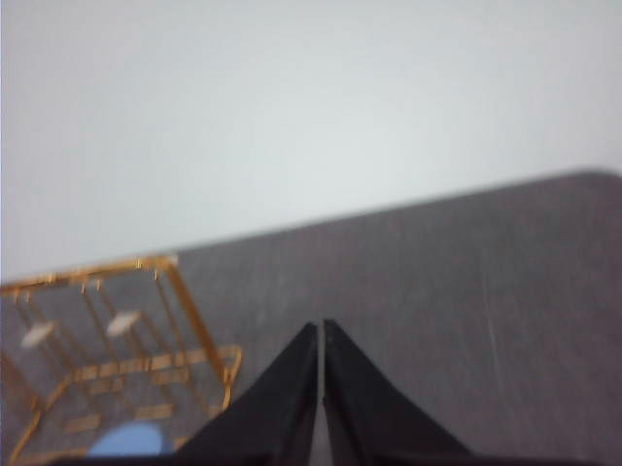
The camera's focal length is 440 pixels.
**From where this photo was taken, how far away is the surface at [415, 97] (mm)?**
Maybe 706 mm.

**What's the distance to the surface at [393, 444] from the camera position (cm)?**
Around 6.9 cm.

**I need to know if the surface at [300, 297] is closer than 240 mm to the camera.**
nope

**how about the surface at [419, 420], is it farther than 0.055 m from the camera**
yep

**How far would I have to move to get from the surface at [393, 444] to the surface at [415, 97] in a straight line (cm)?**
That's roughly 69.8 cm.

